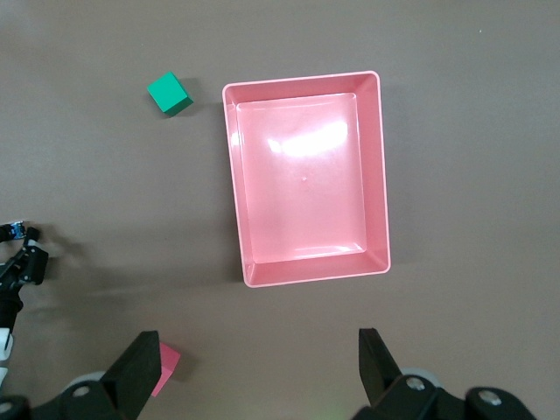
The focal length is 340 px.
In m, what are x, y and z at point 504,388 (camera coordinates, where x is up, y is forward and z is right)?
(-0.370, 0.699, 0.463)

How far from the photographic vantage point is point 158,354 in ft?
0.489

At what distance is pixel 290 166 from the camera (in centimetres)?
62.2

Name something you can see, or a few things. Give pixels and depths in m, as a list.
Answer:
- pink tray [307,80]: 0.527 m

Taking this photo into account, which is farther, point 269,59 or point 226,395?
point 226,395

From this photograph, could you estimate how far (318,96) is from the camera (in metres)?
0.606

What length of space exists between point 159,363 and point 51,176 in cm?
60.2

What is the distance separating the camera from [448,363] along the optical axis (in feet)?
2.255

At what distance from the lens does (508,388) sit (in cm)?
69.9

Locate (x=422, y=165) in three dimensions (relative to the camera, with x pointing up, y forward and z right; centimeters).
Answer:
(8.5, 62.9, 26.1)

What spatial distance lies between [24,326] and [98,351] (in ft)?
0.482

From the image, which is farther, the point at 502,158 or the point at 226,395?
the point at 226,395

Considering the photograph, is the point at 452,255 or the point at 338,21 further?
the point at 452,255

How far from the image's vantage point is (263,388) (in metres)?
0.682

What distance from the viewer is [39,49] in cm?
58.0

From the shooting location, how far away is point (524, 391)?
0.701 m

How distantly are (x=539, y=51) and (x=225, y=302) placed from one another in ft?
2.432

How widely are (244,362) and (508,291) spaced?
54.6cm
